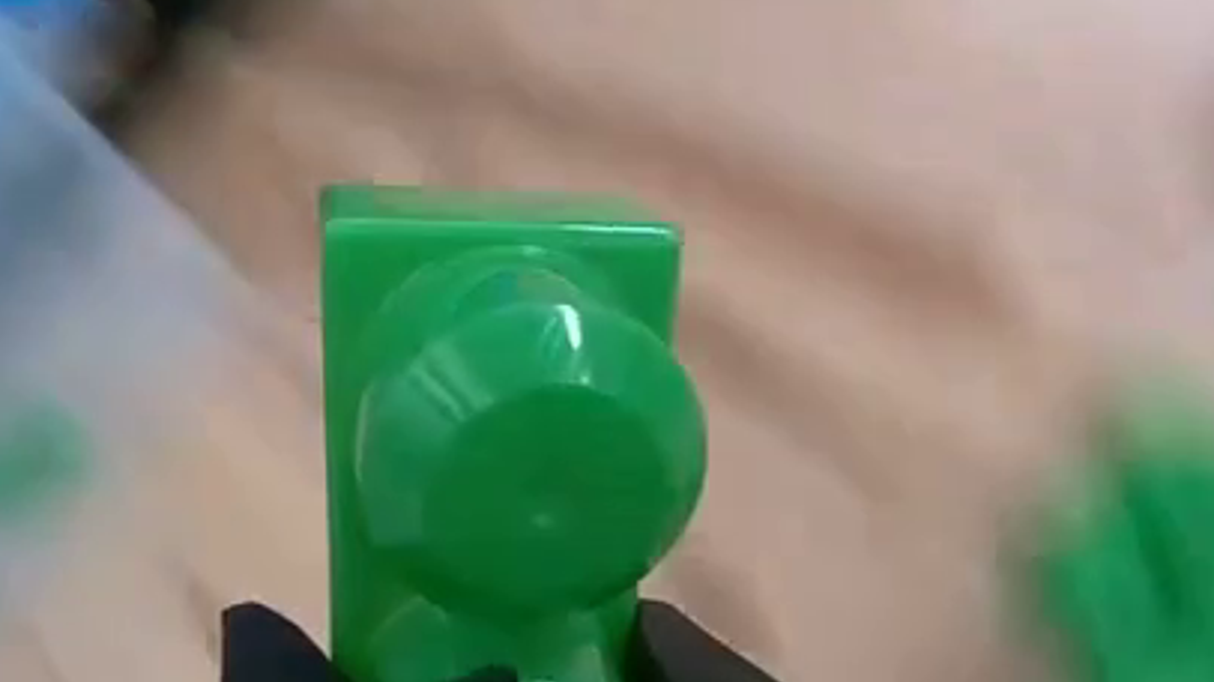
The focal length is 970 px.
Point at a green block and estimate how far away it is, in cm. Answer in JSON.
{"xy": [512, 414], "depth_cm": 7.8}
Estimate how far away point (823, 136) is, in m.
0.35
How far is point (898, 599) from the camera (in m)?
0.28
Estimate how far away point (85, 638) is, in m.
0.42
